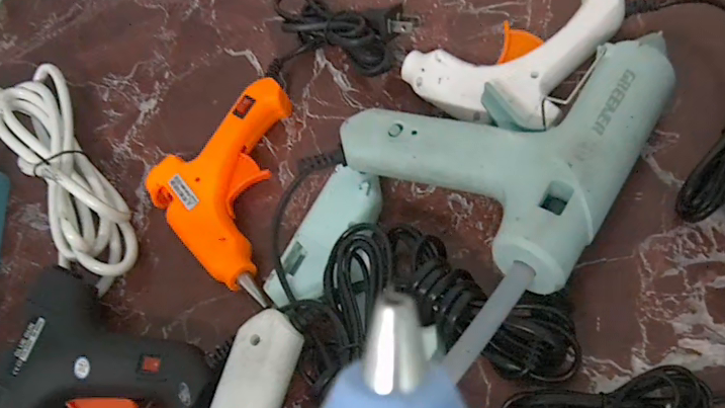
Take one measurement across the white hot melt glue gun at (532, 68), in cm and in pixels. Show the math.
Actual size ≈ 11.1 cm
Edge pixels: (437, 106), (611, 38)
Size in the image = √((611 − 437)² + (106 − 38)²) = 187 px
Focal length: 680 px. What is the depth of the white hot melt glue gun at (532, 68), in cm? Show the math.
Depth = focal length × actual size / size in the image = 680 × 11.1 / 187 = 40.4 cm
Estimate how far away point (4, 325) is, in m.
0.464
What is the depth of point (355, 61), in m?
0.436
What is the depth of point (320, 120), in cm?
45.6
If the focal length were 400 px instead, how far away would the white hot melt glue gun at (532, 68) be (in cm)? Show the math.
Depth = focal length × actual size / size in the image = 400 × 11.1 / 187 = 23.7 cm
